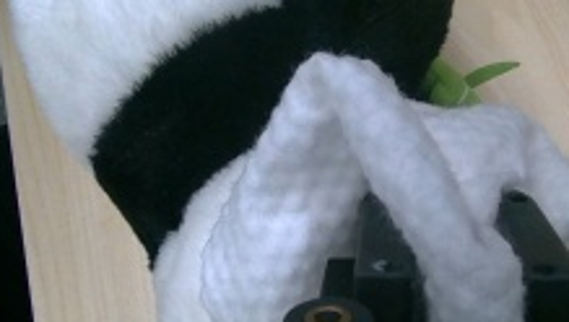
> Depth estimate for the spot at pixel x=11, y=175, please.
16.5 inches.
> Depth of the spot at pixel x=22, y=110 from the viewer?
12.0 inches.
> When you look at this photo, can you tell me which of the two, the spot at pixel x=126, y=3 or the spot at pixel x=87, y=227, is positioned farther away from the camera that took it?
The spot at pixel x=87, y=227.
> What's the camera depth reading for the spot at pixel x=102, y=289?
9.9 inches.
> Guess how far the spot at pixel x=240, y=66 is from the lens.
5.6 inches.
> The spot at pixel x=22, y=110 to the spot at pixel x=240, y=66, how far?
7.9 inches.
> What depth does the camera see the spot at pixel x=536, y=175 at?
3.6 inches.
